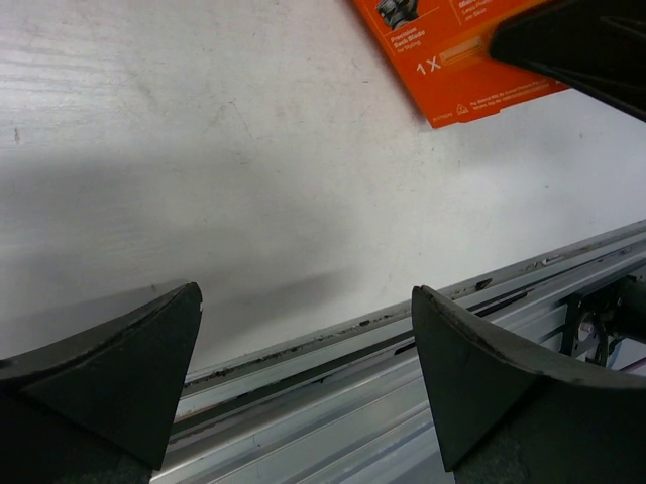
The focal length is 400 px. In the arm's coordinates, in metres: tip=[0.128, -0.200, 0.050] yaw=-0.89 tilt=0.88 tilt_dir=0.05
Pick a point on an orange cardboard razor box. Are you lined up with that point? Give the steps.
Orange cardboard razor box: pixel (436, 40)
Going straight down, the gripper lands at: (264, 270)
Offset right in the picture ≈ 0.066 m
Offset up in the picture ≈ 0.099 m
Picture right, in the arm's axes = (cos(yaw), sin(yaw)) = (cos(-0.89), sin(-0.89)) = (0.629, -0.777)
Picture up, in the arm's axes = (-sin(yaw), cos(yaw)) = (0.777, 0.629)
Move = offset right × picture right + offset up × picture up = 0.066 × (0.629, -0.777) + 0.099 × (0.777, 0.629) = (0.118, 0.011) m
Goal = tip + move = (0.128, -0.200) + (0.118, 0.011) = (0.246, -0.189) m
Distance to move = √(0.118² + 0.011²) = 0.119 m
Lined up (within 0.02 m)? 0.119 ≥ 0.02, so no
